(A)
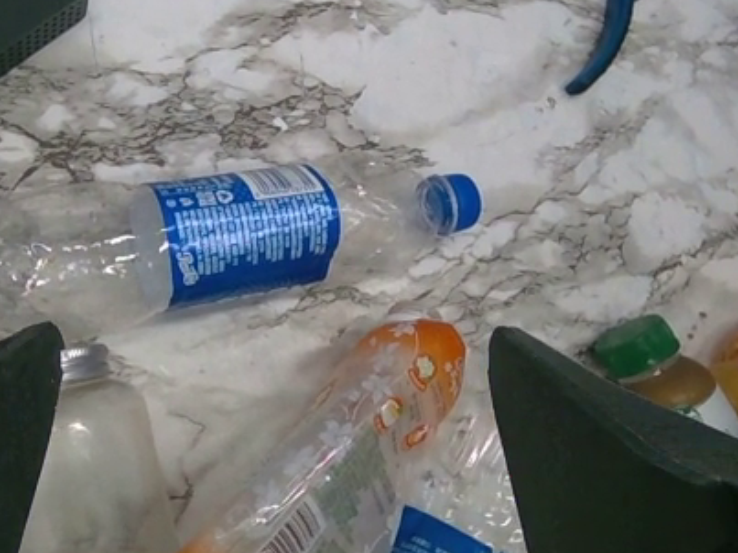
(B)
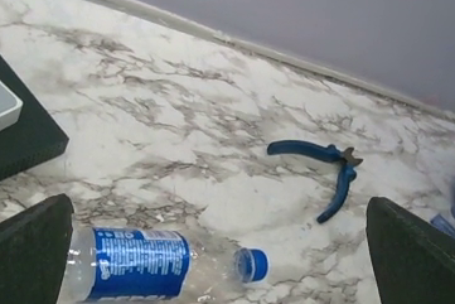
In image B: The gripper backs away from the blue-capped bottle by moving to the right.
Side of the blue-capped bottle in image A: left.
